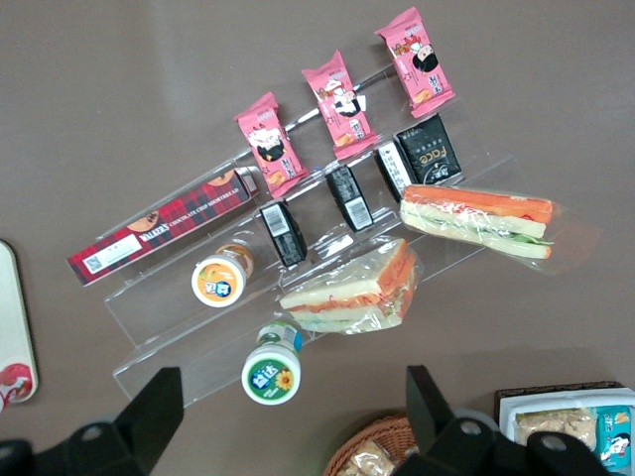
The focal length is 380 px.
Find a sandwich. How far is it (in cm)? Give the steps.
Location: (508, 223)
Opposite edges: (399, 211), (545, 229)
Size in the image = sqrt((545 - 399)^2 + (229 - 211)^2) = 147 px
Physical size ≈ 13.7 cm
Depth = focal length * physical size / size in the image = 380 * 13.7 / 147 = 35.4 cm
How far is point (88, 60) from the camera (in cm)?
52.8
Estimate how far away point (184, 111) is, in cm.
54.0
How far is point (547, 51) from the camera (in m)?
0.525
